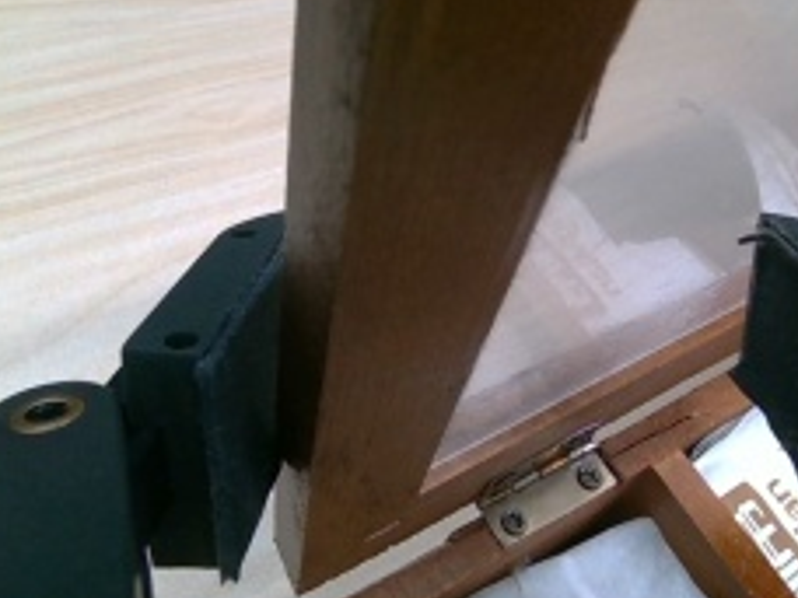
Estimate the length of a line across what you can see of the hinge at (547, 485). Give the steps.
Physical size ≈ 1.1 cm
Edges: (532, 458), (565, 516)
Size in the image = √((565 − 532)² + (516 − 458)²) = 67 px
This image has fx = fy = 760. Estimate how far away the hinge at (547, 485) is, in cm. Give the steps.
Distance = focal length × physical size / size in the image = 760 × 1.1 / 67 = 12.5 cm
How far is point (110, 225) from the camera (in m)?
0.203
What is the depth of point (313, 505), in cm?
8.3
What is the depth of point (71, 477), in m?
0.058
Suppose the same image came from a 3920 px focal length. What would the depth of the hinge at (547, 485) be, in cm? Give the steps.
Distance = focal length × physical size / size in the image = 3920 × 1.1 / 67 = 64.4 cm
